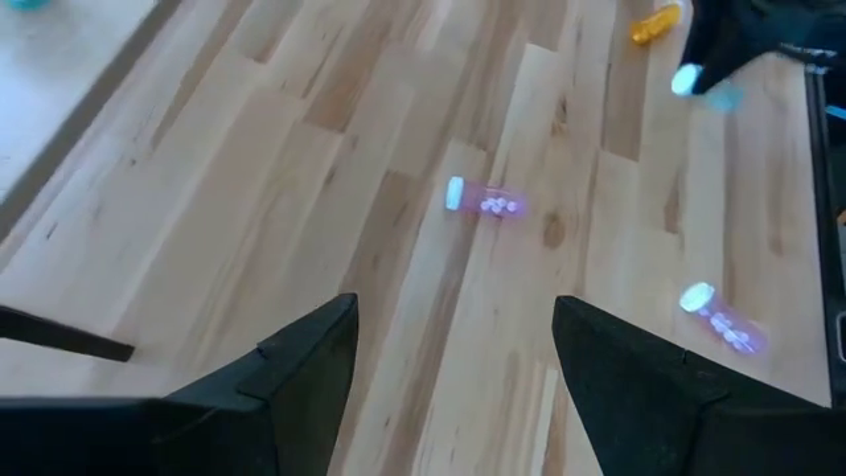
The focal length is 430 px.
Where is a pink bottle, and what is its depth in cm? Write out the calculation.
Position in the image: (471, 197)
Endpoints: (447, 191), (525, 211)
Span in the image = √((525 − 447)² + (211 − 191)²) = 81 px
Actual span ≈ 7.1 cm
Depth = focal length × actual span ÷ span in the image = 430 × 7.1 ÷ 81 = 37.7 cm
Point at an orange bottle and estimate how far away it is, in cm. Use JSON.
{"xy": [648, 28], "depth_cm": 45.1}
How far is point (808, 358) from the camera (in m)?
0.35
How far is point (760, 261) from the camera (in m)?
0.38
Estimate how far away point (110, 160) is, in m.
0.33
